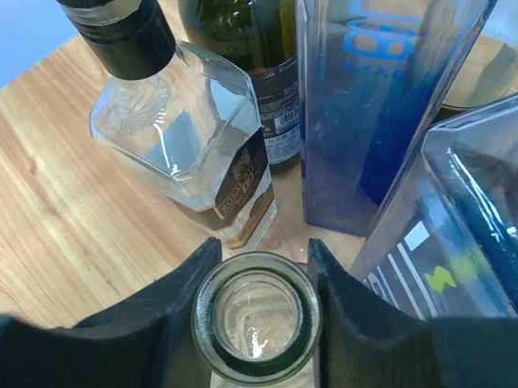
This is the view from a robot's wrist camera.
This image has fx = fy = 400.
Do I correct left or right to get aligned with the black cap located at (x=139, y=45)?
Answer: Left
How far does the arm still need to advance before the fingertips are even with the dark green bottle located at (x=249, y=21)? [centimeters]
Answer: 12.6 cm
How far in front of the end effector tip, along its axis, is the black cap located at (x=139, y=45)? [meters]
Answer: 0.047 m
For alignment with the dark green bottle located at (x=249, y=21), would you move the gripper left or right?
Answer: Left
